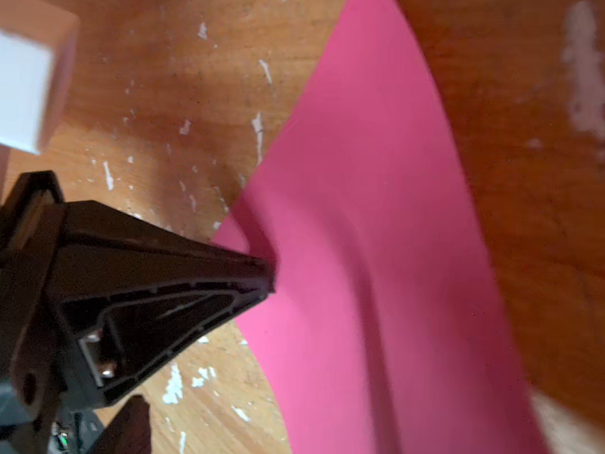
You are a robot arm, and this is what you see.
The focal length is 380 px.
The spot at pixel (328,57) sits 12.6 centimeters from the camera.
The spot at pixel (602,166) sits 9.2 centimeters from the camera.
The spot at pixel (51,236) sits 12.4 centimeters from the camera.
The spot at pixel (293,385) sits 16.5 centimeters from the camera.
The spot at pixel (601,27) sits 8.7 centimeters from the camera.
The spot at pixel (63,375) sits 13.0 centimeters from the camera.
